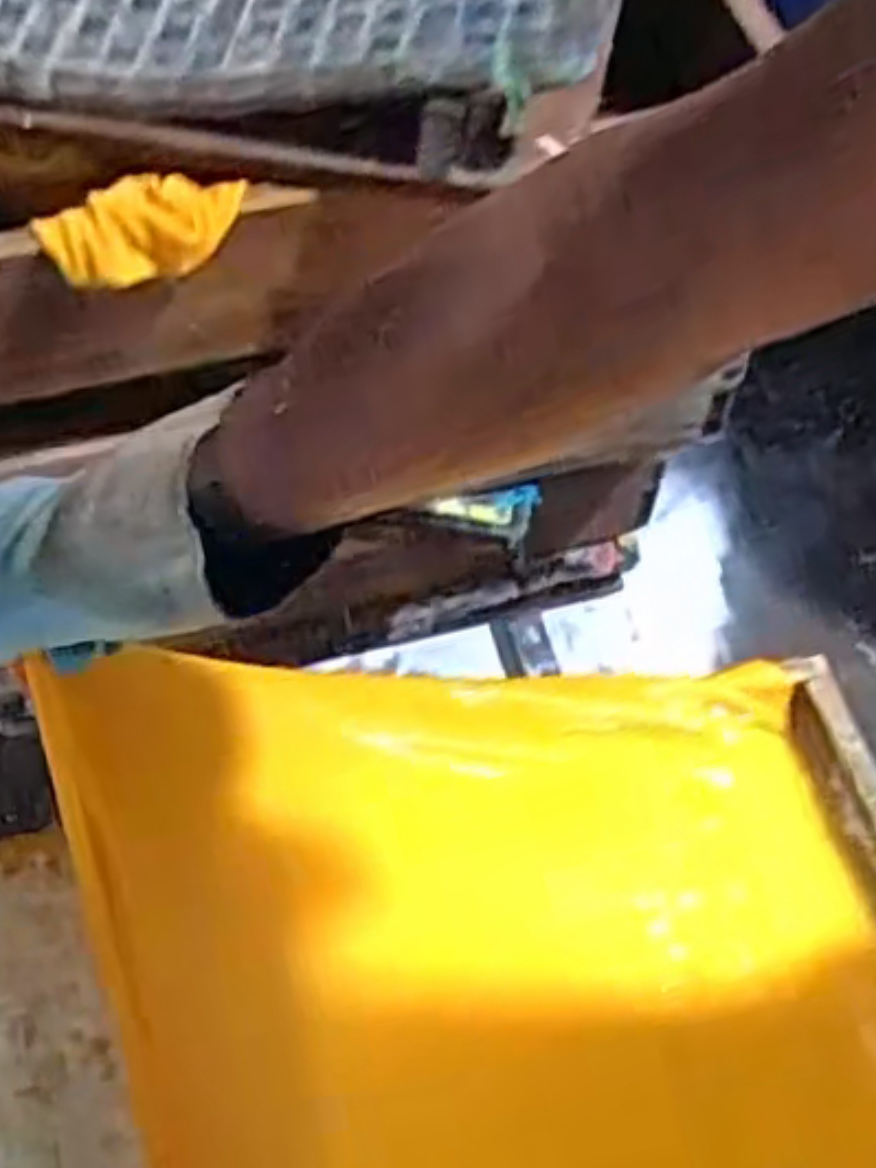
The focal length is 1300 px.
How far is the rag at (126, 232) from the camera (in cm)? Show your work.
Edge pixels: (31, 234), (248, 191)
Actual size ≈ 10.9 cm
Size in pixels = √((248 - 31)² + (234 - 191)²) = 221 px
Depth = focal length · actual size / size in pixels = 1300 · 10.9 / 221 = 64.1 cm
